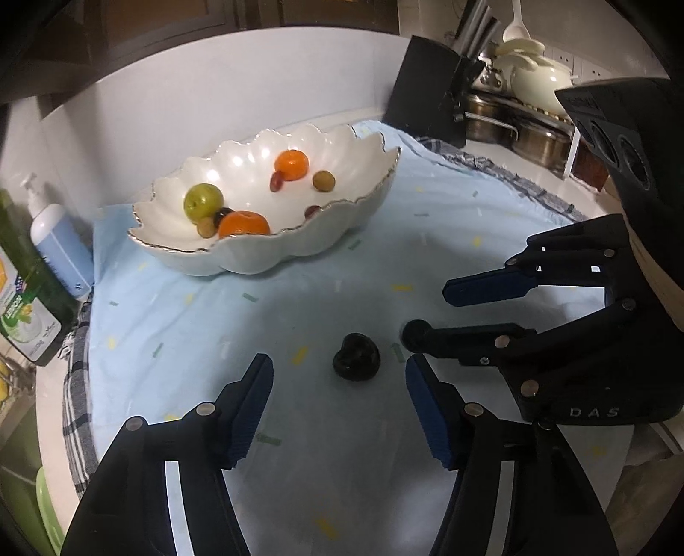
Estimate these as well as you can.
From this vantage point, how far off is the point at (473, 412)? -> 7.1 centimeters
From this vantage point, how far off is the point at (411, 100)? -> 38.6 centimeters
From this vantage point, how far off is the point at (262, 170)? -> 32.9 centimeters
